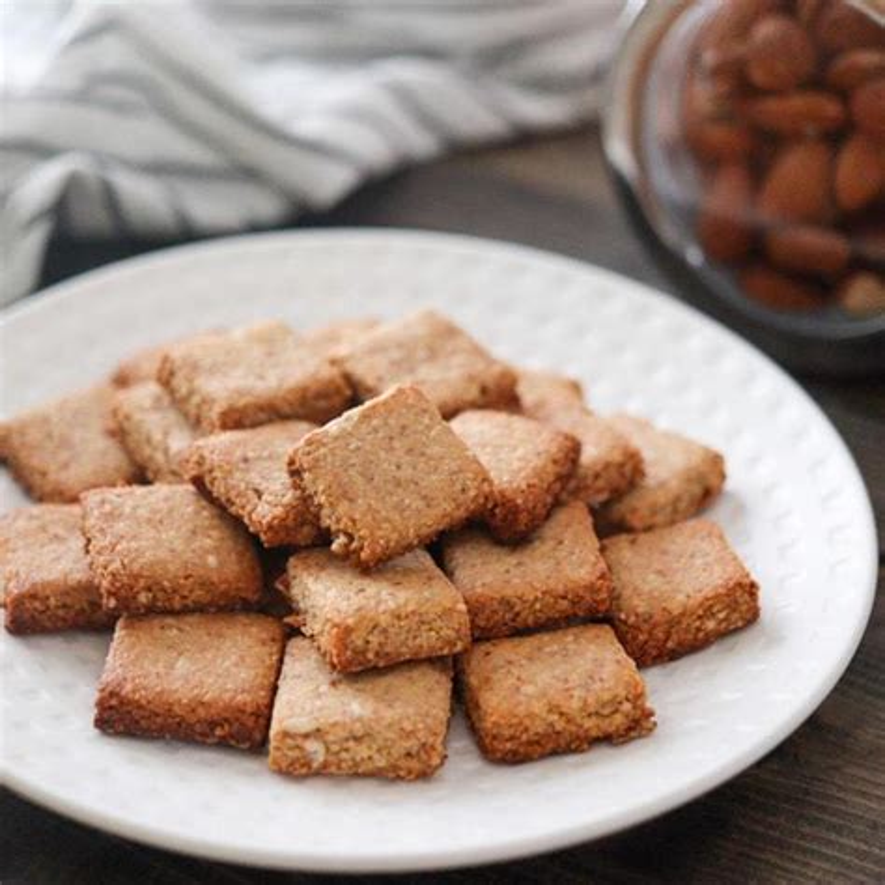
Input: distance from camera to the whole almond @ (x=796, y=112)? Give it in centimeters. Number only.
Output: 50.8
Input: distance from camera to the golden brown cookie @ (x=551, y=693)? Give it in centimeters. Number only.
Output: 40.8
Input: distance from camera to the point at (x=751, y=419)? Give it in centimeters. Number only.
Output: 49.6
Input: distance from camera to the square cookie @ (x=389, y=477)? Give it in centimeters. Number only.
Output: 42.4
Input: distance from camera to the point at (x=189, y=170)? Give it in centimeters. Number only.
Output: 59.0
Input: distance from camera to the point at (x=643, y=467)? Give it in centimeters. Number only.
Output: 46.5
